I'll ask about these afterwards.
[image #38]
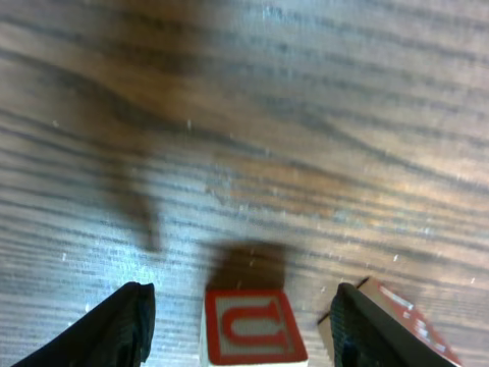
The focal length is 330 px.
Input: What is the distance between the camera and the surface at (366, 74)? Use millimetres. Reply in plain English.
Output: The surface at (366, 74) sits about 93 millimetres away.
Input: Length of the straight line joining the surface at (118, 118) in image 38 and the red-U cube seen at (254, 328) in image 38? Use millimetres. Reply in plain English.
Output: It's about 75 millimetres.
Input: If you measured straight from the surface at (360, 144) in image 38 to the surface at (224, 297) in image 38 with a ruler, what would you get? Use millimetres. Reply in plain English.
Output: Somewhere around 68 millimetres.
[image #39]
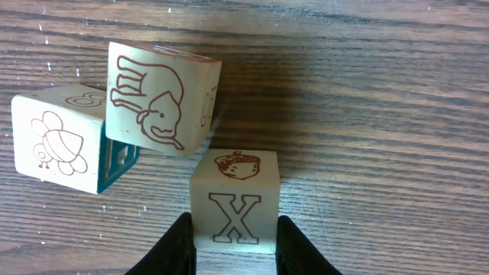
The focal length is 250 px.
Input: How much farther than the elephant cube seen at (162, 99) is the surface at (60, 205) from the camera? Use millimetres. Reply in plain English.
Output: Around 55 millimetres, I think.
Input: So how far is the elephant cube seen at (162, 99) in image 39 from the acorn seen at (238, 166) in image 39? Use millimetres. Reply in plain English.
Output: roughly 37 millimetres
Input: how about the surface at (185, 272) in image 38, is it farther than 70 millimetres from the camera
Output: Yep.
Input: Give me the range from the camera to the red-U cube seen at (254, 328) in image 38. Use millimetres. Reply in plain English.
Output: That's 105 millimetres.
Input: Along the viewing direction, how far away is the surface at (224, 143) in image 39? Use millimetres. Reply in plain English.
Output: That's 109 millimetres.
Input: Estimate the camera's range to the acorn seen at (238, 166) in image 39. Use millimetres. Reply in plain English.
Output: Around 93 millimetres.
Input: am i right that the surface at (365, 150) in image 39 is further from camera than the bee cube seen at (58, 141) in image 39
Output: Yep.
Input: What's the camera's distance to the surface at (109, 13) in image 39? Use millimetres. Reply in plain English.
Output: The camera is 96 millimetres from the surface at (109, 13) in image 39.
